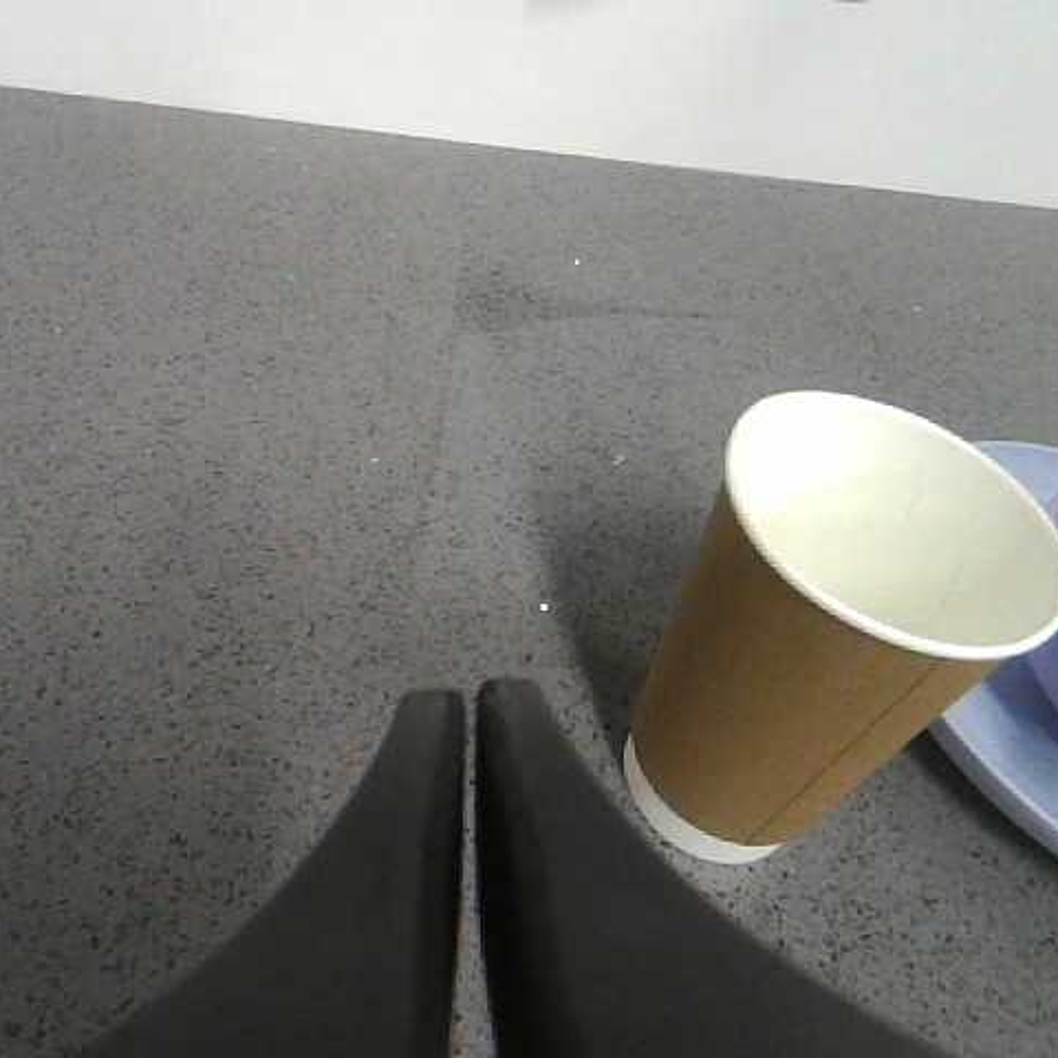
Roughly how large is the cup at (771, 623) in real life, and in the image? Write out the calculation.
Real size ≈ 13.3 cm
Edges: (628, 738), (985, 454)
Size in pixels = √((985 − 628)² + (738 − 454)²) = 456 px
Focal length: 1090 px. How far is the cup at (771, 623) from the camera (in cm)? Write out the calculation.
Distance from the camera = focal length × real size ÷ size in pixels = 1090 × 13.3 ÷ 456 = 31.8 cm
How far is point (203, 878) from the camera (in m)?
0.298
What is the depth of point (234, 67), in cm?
60.3
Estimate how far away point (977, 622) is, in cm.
28.4
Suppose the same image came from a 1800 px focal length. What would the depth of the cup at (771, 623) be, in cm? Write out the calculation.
Distance from the camera = focal length × real size ÷ size in pixels = 1800 × 13.3 ÷ 456 = 52.5 cm
